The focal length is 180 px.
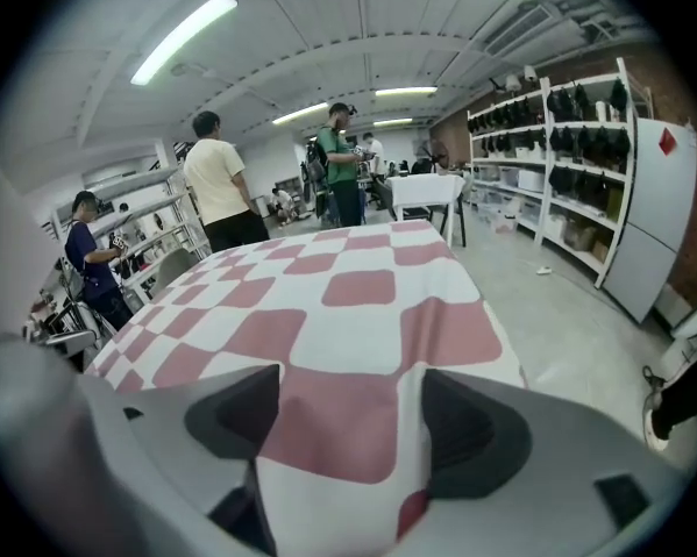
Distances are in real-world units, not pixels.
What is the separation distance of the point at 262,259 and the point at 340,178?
4.894ft

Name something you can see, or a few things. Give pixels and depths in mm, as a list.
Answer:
- cloth (347,286): 227 mm

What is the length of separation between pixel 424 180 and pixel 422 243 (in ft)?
4.710

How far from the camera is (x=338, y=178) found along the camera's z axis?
154.4cm

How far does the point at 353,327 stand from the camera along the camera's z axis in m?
0.168

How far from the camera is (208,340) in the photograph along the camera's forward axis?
0.182 meters

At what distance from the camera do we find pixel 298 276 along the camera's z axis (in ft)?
0.898

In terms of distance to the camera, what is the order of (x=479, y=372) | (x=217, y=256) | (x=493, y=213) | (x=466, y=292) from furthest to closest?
(x=493, y=213) → (x=217, y=256) → (x=466, y=292) → (x=479, y=372)

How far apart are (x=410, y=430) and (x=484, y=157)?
4113mm

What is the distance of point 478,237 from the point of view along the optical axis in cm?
199.2

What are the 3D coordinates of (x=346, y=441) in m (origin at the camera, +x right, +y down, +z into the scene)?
(-0.002, 0.103, 0.086)

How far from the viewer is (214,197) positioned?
1.020 meters

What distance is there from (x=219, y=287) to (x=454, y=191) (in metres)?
1.800

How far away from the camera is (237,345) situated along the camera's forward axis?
169mm

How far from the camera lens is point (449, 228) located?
5.335 ft

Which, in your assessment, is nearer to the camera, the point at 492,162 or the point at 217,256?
the point at 217,256

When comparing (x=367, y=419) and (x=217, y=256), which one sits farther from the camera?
(x=217, y=256)

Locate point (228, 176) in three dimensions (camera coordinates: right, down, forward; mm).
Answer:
(-858, -739, 1014)
